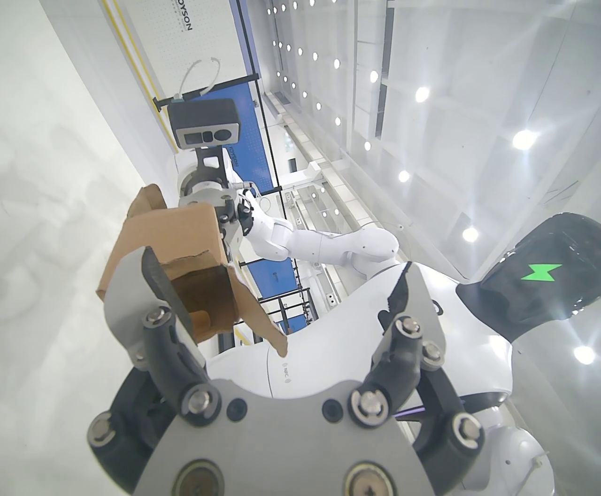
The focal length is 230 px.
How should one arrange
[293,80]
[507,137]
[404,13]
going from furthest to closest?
1. [293,80]
2. [404,13]
3. [507,137]

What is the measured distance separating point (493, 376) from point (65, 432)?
58.5 cm

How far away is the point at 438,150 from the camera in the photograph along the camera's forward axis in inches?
143.70

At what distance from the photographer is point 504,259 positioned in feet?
1.423

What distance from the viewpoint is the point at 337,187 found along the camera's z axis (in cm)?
606.3

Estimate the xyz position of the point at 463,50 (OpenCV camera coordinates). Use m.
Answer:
(2.406, -2.764, 2.778)

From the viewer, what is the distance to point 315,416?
0.057 m

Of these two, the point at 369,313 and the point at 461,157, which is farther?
the point at 461,157

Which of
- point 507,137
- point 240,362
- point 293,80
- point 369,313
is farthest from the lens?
point 293,80

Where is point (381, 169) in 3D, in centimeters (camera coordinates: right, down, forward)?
(209.9, -182.6, 492.5)

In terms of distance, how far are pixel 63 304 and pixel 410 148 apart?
5.062 metres

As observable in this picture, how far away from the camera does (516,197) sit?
2.860m

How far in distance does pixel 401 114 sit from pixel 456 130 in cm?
113.8

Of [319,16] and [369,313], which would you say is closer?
[369,313]

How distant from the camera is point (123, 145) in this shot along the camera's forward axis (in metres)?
1.586

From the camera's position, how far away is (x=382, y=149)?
15.471ft

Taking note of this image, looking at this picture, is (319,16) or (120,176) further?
(319,16)

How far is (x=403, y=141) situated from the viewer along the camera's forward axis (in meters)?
4.196

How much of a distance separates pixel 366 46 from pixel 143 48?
162.49 inches

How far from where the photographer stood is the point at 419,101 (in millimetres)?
3613

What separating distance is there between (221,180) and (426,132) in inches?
183.23

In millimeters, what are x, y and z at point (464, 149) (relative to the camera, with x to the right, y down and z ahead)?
(2697, -1572, 3279)

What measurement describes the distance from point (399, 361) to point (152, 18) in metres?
3.115
